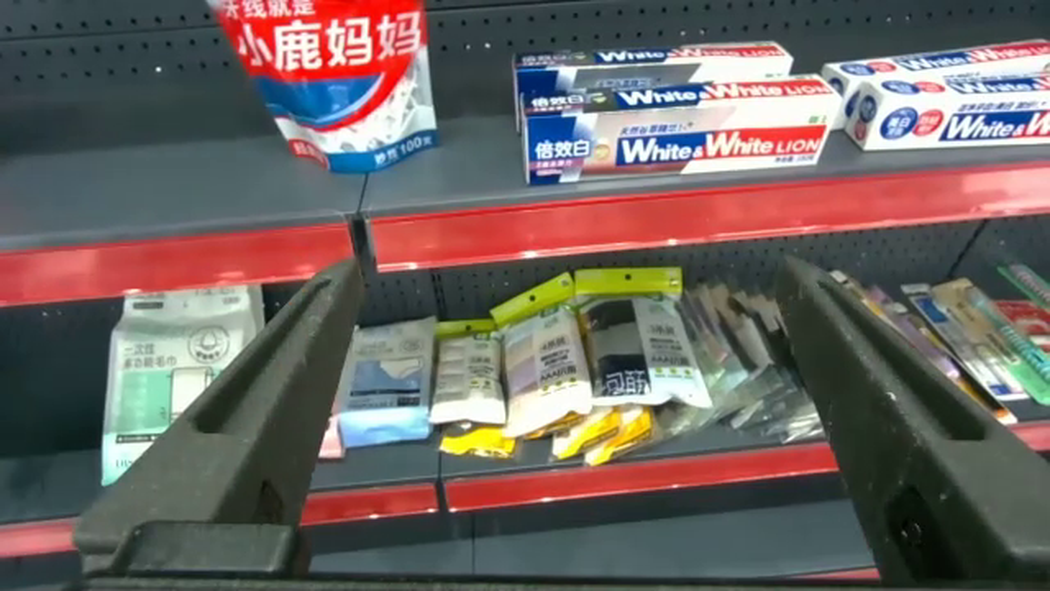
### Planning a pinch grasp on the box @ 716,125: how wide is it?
Close to 6.2 centimeters.

